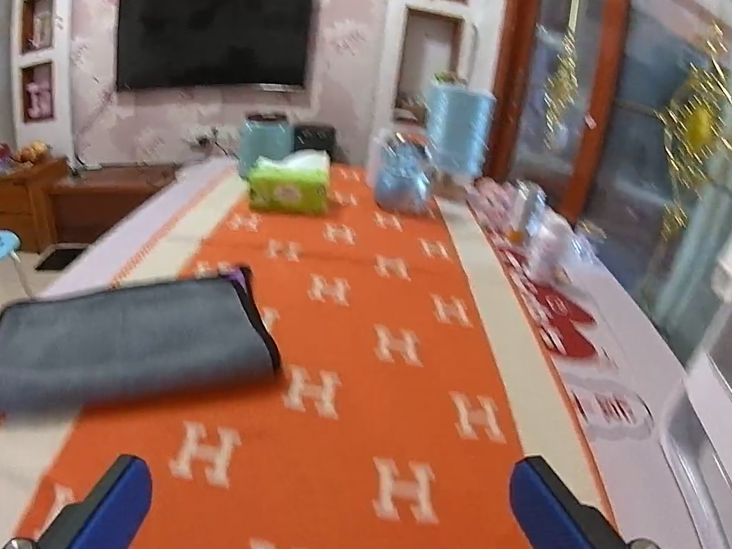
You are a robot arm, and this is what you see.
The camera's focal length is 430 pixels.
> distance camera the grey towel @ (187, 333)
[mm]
Approximately 390 millimetres.
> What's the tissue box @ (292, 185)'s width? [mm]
Approximately 135 millimetres.
